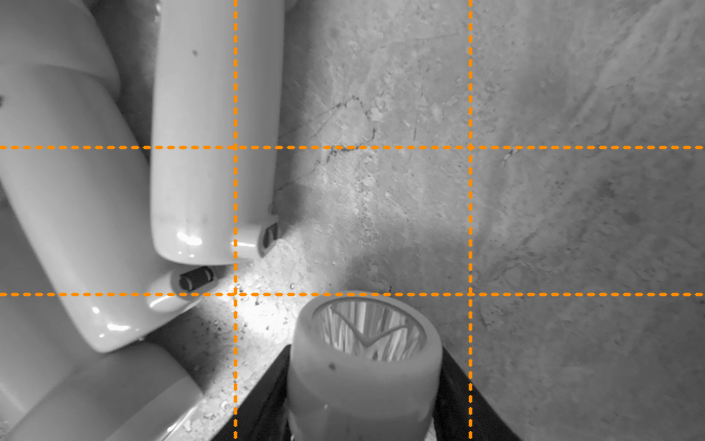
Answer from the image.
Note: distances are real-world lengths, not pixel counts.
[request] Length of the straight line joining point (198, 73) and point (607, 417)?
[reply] 191 mm
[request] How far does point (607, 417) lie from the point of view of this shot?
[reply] 98 mm
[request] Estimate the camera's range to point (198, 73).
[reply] 78 mm
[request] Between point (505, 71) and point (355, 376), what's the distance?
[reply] 113 mm
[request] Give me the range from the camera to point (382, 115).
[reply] 101 mm
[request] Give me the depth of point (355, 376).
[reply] 62 mm
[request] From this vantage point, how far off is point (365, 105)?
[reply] 102 mm
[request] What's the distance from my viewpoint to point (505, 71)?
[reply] 97 mm
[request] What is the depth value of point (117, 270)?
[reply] 83 mm
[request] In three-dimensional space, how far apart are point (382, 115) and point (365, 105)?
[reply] 8 mm
